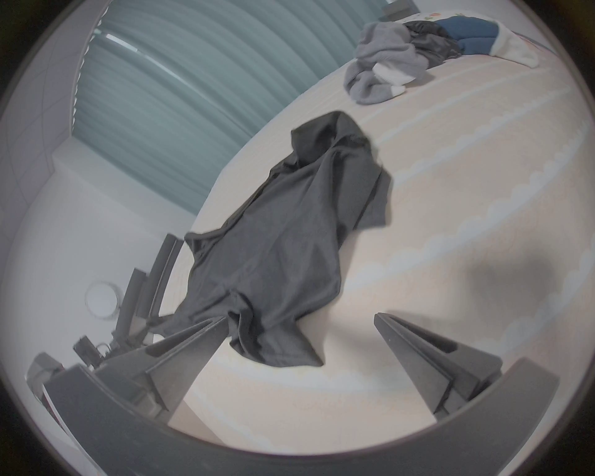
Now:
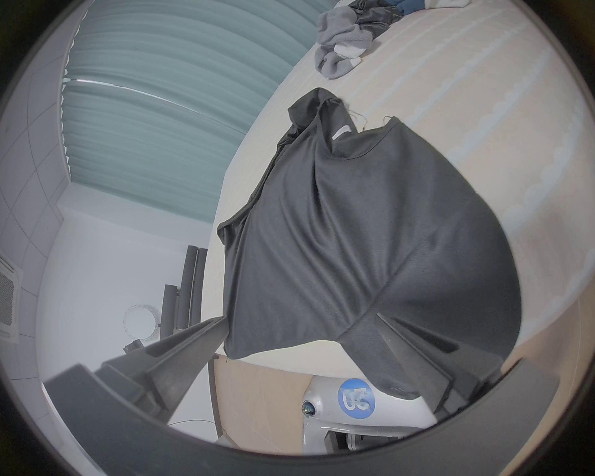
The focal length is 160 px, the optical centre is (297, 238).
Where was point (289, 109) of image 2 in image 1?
[293, 131]
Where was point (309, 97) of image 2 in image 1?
[324, 122]
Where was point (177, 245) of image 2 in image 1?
[156, 230]
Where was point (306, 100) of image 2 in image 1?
[318, 126]
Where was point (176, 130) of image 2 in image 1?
[183, 113]
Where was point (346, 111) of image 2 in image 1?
[372, 160]
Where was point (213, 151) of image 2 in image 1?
[214, 144]
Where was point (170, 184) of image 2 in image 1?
[163, 166]
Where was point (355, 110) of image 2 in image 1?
[386, 163]
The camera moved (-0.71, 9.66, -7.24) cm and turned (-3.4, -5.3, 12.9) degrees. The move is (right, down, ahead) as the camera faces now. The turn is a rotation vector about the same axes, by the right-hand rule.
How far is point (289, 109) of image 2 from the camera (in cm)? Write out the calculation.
Match in image 1: (293, 131)
Lens distortion: too large to triangulate
Depth by eye ≈ 26.2 cm
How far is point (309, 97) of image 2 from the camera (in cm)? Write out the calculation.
Match in image 1: (324, 122)
Lens distortion: too large to triangulate
Depth by eye ≈ 23.9 cm
